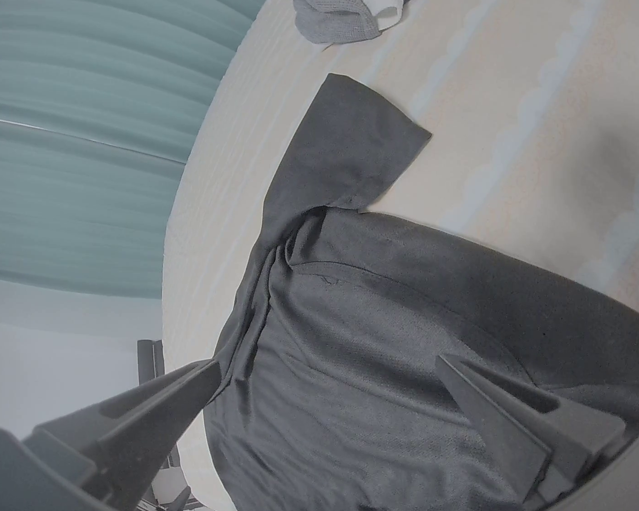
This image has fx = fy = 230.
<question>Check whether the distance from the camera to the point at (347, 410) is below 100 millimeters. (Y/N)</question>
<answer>N</answer>
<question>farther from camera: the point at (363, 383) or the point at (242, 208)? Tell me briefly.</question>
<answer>The point at (242, 208) is the farther one.</answer>
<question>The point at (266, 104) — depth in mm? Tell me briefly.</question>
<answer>The point at (266, 104) sits about 359 millimeters away.</answer>
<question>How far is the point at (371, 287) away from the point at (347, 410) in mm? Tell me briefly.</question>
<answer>Around 95 millimeters, point to point.</answer>
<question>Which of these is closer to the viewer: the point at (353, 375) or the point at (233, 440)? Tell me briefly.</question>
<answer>I'd say the point at (353, 375).</answer>
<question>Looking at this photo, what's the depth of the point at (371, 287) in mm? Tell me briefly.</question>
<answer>It's roughly 156 millimeters from the lens.</answer>
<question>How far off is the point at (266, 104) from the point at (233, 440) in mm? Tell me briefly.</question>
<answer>Looks like 552 millimeters.</answer>
